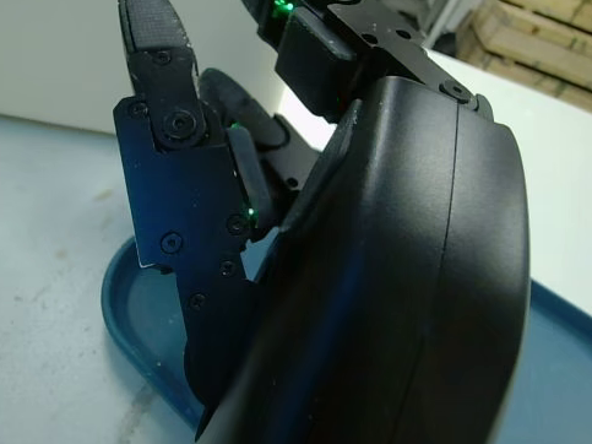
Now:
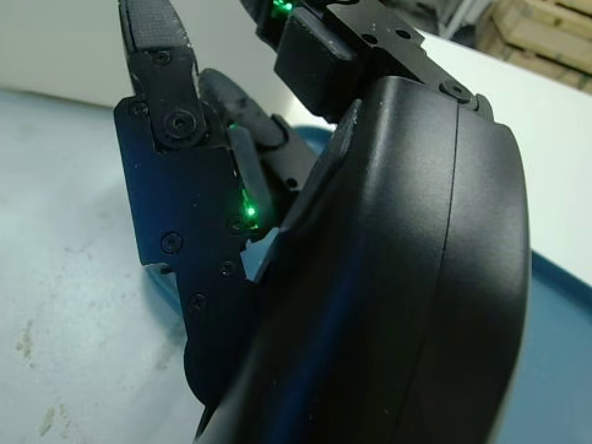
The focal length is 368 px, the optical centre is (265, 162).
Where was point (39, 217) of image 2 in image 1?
out of view
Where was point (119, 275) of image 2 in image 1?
[78, 328]
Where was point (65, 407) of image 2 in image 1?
out of view
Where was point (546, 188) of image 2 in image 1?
[538, 208]
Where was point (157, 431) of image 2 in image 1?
out of view
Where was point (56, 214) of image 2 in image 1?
[8, 255]
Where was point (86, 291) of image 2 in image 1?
[38, 349]
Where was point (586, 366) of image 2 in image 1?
[590, 408]
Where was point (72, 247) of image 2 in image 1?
[24, 295]
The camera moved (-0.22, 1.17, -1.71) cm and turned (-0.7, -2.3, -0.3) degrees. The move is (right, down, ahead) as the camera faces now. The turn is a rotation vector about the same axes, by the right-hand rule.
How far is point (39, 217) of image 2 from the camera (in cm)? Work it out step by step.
Match in image 1: out of view, so can't triangulate
Depth by eye ~ 17.0 cm
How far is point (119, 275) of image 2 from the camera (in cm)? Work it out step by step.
Match in image 1: (78, 328)
Lens distortion: small
Without the rotation = (78, 328) rotated by (0.7, 2.3, 0.3) degrees = (96, 319)
Disparity in y = 319 - 275 = 44 px
Pixels from centre = 319 - 162 = 157 px
Depth = (focal length * move down - pixels from centre * move ahead) / disparity = (368 * 1.17 - 157 * (-1.71)) / 44 = (430.56 - (-268.47)) / 44 = 699.03 / 44 = 15.9 cm
